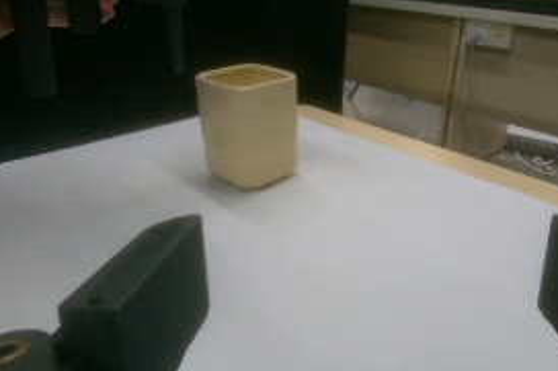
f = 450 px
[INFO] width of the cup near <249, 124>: 94 millimeters
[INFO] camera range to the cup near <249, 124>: 417 millimeters
